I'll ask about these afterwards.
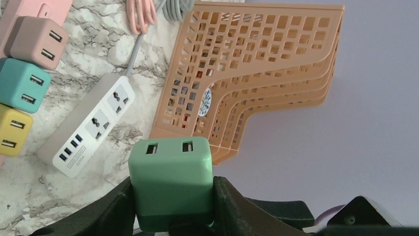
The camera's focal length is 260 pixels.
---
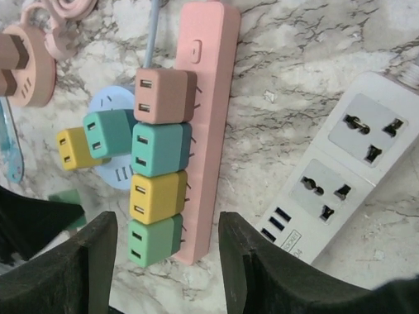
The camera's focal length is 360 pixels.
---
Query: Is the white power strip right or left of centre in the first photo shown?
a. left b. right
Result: a.
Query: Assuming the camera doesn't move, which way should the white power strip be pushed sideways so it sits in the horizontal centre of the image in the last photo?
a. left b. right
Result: a.
